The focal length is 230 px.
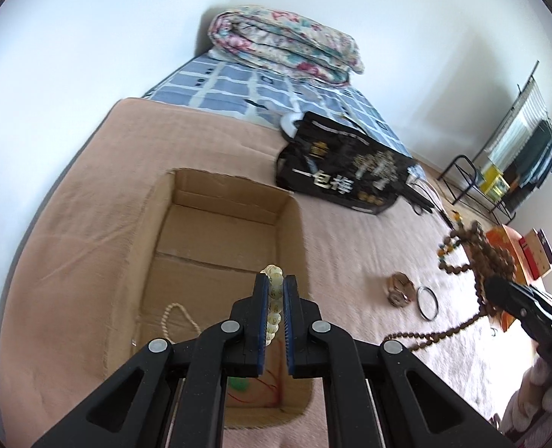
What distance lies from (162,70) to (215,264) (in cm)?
68.2

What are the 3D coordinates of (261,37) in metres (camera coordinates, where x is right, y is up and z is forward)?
(-0.060, 0.821, 0.778)

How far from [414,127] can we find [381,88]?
50.5 cm

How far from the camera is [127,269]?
6.94 inches

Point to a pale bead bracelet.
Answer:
(273, 309)

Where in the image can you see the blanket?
(449,370)

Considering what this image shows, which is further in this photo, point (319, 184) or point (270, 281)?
point (319, 184)

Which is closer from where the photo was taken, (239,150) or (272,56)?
(239,150)

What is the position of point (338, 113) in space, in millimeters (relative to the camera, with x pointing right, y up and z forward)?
(249, 442, 833)

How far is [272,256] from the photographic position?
302mm

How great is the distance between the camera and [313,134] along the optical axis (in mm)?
331

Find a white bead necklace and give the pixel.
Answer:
(175, 316)

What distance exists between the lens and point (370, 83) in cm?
136.3

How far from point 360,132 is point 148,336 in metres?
0.39

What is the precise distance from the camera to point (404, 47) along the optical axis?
1099 mm

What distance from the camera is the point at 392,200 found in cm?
41.1

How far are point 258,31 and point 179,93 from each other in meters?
0.55

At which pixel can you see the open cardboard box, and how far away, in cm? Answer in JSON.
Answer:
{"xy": [167, 218], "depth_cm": 27.9}

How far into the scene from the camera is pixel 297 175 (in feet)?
1.24

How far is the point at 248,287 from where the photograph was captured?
0.27m

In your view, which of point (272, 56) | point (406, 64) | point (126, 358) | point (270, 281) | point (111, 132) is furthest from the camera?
point (406, 64)
